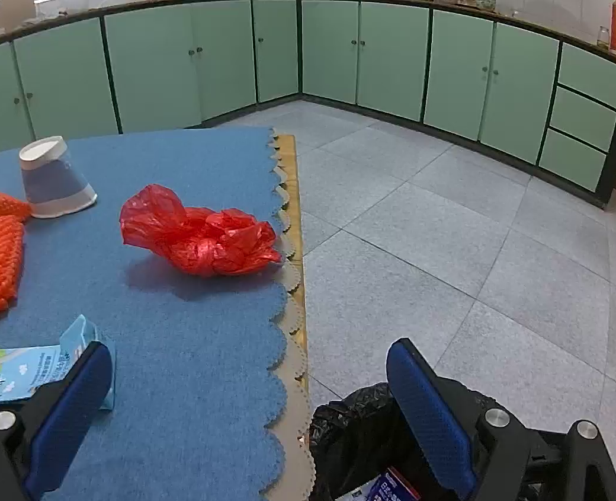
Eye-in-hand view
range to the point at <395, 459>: 46.6 centimetres
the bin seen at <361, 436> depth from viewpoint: 40.3 centimetres
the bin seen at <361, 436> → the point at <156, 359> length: 31.1 centimetres
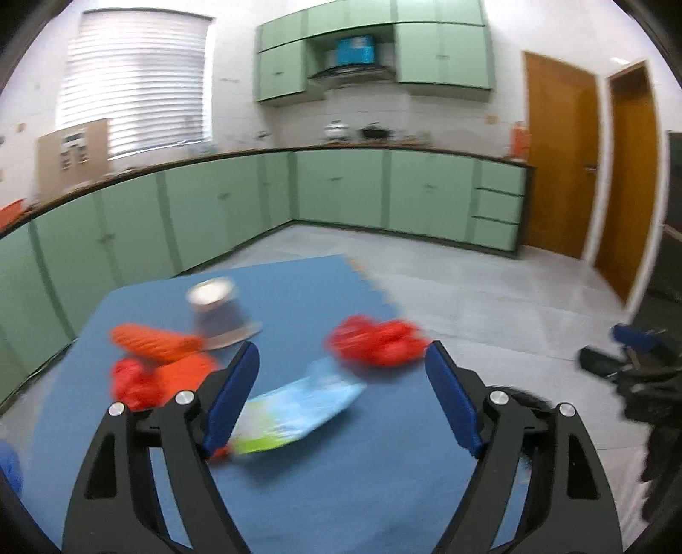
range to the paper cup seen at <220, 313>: 26.6 centimetres
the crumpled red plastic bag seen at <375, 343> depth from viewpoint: 23.5 centimetres
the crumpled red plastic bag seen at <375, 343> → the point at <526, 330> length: 121.3 centimetres
